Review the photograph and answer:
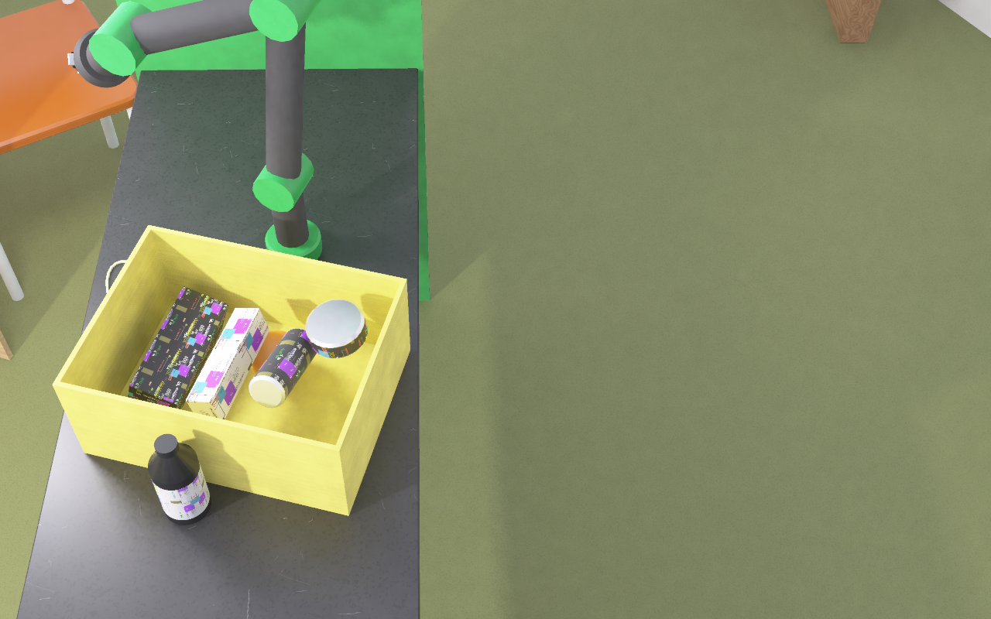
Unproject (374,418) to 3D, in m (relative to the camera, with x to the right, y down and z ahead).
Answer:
(-0.172, 0.155, 1.652)

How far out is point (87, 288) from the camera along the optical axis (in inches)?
109.16

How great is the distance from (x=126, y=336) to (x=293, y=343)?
0.881 ft

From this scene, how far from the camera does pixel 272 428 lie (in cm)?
170.5

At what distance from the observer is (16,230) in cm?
288.5

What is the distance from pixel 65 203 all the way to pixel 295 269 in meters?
1.487

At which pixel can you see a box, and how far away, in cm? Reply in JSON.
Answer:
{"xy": [228, 364], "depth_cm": 161.8}

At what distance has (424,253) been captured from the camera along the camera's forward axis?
2.645 m

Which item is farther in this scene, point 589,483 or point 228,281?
point 589,483

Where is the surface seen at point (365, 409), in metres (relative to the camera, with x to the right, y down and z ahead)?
(-0.178, 0.137, 1.584)

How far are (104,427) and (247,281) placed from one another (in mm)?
308

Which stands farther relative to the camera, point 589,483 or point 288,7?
point 589,483

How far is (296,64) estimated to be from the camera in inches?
62.41

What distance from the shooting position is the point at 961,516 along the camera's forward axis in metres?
2.448

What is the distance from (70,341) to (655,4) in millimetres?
1970

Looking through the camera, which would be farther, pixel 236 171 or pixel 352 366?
pixel 236 171

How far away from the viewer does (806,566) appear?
236.5cm

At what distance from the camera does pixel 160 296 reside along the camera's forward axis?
1804 mm
